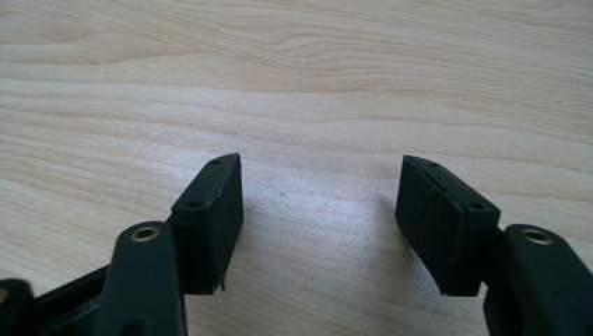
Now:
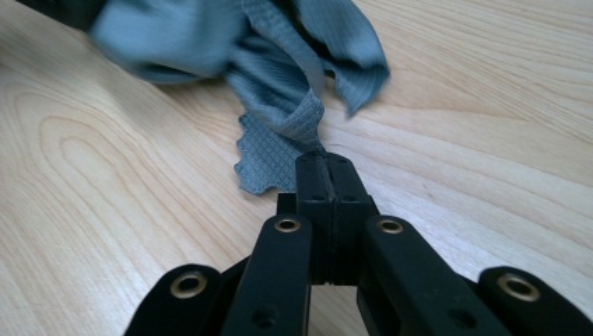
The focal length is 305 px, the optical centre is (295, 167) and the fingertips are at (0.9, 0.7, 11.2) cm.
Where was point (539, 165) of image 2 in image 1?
[209, 84]
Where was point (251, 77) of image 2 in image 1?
out of view
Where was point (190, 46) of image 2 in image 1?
out of view
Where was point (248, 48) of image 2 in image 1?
out of view
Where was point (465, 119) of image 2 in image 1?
[154, 62]
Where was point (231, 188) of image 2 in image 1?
out of view
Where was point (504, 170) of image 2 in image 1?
[180, 94]
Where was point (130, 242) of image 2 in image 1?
out of view
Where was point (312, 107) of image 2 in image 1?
out of view
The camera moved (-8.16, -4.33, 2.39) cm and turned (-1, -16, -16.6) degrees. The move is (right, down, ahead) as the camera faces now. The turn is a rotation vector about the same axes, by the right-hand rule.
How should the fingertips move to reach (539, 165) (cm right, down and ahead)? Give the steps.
In image 1: (209, 84)
Lens distortion: small
Without the rotation = (209, 84) rotated by (1, 16, 16.6) degrees = (322, 72)
Parallax in x = 322 − 539 = -217 px
Pixels from centre = 322 − 295 = 27 px
Depth = (focal length × move right − pixels from centre × move ahead) ÷ parallax = (305 × (-8.16) − 27 × 2.39) ÷ (-217) = (-2488.8 − 64.53) ÷ (-217) = -2553.33 ÷ (-217) = 11.8 cm
Right of the camera = (x − centre x) × depth ÷ focal length = (539 − 295) × 11.8 ÷ 305 = 9.4 cm
Down from the camera = (y − centre y) × depth ÷ focal length = (165 − 167) × 11.8 ÷ 305 = -0.1 cm
From the fingertips = (right, down, depth) − fingertips = (9.4, -0.1, 11.8) − (0.9, 0.7, 11.2) = (8.5, -0.8, 0.6) cm
Is that point where the fingertips would close? no
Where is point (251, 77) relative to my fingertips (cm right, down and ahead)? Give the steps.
In image 1: out of view, so can't triangulate
Depth by eye ≈ 14.7 cm
Right of the camera = (x − centre x) × depth ÷ focal length = (251 − 295) × 14.7 ÷ 305 = -2.1 cm
Down from the camera = (y − centre y) × depth ÷ focal length = (77 − 167) × 14.7 ÷ 305 = -4.3 cm
From the fingertips = (right, down, depth) − fingertips = (-2.1, -4.3, 14.7) − (0.9, 0.7, 11.2) = (-3.0, -5.0, 3.5) cm
Is that point where the fingertips would close? no
